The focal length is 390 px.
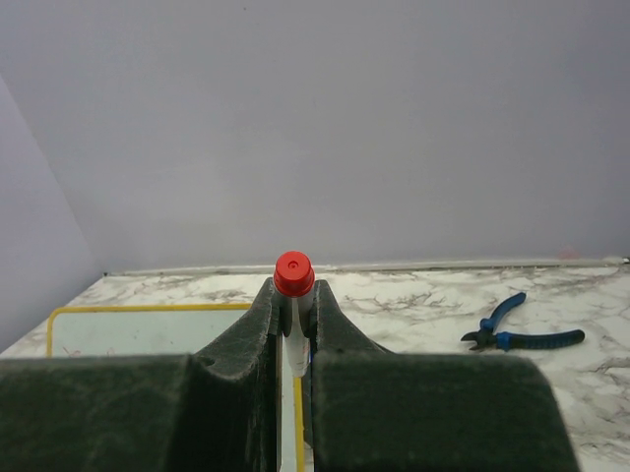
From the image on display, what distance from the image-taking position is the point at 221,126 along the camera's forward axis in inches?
29.25

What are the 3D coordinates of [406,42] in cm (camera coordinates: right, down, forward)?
(13.8, -30.8, 60.2)

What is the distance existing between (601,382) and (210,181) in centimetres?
72.3

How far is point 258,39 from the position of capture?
65.5cm

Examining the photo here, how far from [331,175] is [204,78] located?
0.295 m

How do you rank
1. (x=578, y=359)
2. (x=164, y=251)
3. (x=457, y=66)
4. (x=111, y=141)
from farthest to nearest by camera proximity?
(x=164, y=251) > (x=111, y=141) > (x=457, y=66) > (x=578, y=359)

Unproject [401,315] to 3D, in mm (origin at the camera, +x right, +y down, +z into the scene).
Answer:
(134, 123, 623)

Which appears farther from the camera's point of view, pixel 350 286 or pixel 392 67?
pixel 350 286

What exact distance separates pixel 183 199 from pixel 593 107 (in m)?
0.768

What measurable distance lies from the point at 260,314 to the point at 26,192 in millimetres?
969

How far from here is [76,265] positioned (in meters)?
0.940

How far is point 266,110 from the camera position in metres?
0.709

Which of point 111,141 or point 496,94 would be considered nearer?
point 496,94

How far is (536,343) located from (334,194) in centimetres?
42.2

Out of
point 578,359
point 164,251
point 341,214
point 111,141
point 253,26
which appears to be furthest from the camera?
point 164,251

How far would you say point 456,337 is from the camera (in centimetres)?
55.5

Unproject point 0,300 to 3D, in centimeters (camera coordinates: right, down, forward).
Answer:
(-64.4, 12.5, 77.3)

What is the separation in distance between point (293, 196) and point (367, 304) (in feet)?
0.860

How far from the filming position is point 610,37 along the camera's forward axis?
53.6 cm

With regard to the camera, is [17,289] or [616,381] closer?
[616,381]

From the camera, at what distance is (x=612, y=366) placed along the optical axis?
0.463 m

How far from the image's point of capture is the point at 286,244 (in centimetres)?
82.9

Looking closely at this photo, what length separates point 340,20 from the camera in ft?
2.002
